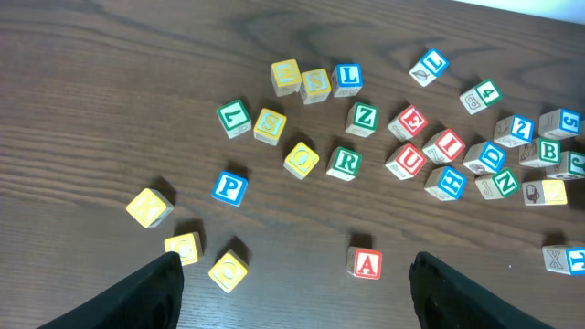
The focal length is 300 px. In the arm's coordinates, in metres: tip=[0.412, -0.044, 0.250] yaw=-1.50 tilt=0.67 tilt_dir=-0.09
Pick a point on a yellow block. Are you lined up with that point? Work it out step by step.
Yellow block: pixel (228, 270)
Where the gripper would land if lowered straight down: (263, 238)
Error right in the image ≈ -0.034 m
Error up in the image ≈ -0.033 m
Image right, in the arm's axes = (cos(yaw), sin(yaw)) = (cos(-1.50), sin(-1.50)) = (0.071, -0.997)
Image up, in the arm's axes = (-sin(yaw), cos(yaw)) = (0.997, 0.071)
Move = error right * image right + error up * image up = -0.034 * (0.071, -0.997) + (-0.033) * (0.997, 0.071) = (-0.035, 0.032) m
Target = tip + move = (0.412, -0.044) + (-0.035, 0.032) = (0.377, -0.012) m
Distance to move = sqrt((-0.035)^2 + 0.032^2) = 0.047 m
Lined up (within 0.02 m)? 0.047 >= 0.02, so no
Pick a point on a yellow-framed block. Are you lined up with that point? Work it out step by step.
Yellow-framed block: pixel (184, 243)
Where the gripper would land if lowered straight down: (263, 238)
Error right in the image ≈ -0.082 m
Error up in the image ≈ -0.005 m
Image right, in the arm's axes = (cos(yaw), sin(yaw)) = (cos(-1.50), sin(-1.50)) = (0.071, -0.997)
Image up, in the arm's axes = (-sin(yaw), cos(yaw)) = (0.997, 0.071)
Move = error right * image right + error up * image up = -0.082 * (0.071, -0.997) + (-0.005) * (0.997, 0.071) = (-0.011, 0.081) m
Target = tip + move = (0.412, -0.044) + (-0.011, 0.081) = (0.401, 0.037) m
Distance to move = sqrt((-0.011)^2 + 0.081^2) = 0.082 m
Lined up (within 0.02 m)? 0.082 >= 0.02, so no
